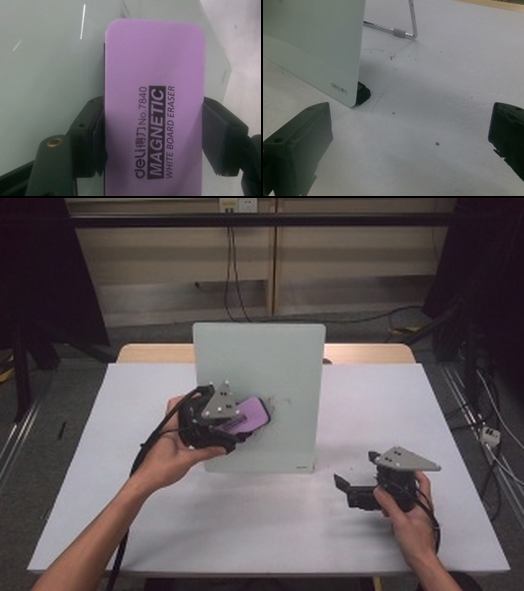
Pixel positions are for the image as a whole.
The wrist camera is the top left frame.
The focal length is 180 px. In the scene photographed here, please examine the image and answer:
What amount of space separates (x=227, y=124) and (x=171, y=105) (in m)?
0.02

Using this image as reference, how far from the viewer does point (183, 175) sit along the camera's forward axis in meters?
0.08

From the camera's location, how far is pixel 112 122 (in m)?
0.08

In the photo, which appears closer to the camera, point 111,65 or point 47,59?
point 111,65

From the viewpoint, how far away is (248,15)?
0.27 metres

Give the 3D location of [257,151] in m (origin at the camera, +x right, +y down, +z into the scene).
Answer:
(0.044, 0.018, 0.060)

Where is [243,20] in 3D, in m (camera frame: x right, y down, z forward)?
(0.175, -0.120, 0.268)

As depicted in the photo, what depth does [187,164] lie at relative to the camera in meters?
0.08

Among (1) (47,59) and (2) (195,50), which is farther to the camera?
(1) (47,59)

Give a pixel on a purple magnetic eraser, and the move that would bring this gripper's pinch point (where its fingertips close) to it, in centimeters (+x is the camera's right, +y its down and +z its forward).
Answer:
(155, 110), offset (-0.1, -0.2, -3.3)

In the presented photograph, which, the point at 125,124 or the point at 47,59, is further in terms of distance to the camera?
the point at 47,59

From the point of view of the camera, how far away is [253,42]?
0.804 ft

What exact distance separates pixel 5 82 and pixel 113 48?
66mm

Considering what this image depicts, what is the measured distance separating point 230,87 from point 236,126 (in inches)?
7.28

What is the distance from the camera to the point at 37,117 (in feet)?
0.32

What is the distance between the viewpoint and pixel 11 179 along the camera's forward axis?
0.06m

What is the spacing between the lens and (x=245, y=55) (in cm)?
24.0
